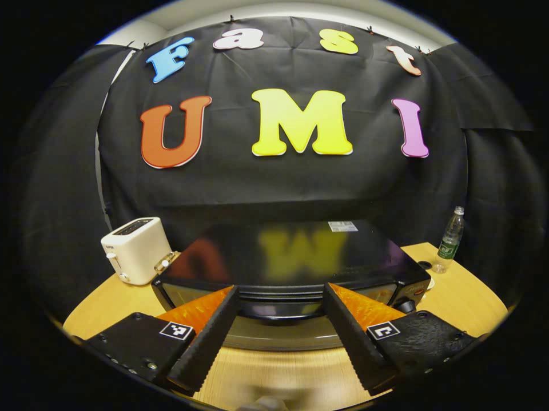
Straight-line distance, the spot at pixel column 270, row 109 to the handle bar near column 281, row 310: 55.8 centimeters.
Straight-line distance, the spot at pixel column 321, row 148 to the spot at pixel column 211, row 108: 38.1 centimeters.
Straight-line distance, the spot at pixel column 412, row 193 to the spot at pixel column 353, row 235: 49.5 centimeters.
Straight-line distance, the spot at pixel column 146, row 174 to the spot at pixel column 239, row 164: 35.1 centimeters.
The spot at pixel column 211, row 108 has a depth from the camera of 48.6 centimeters.
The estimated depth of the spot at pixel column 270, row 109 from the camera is 48.5 centimeters.
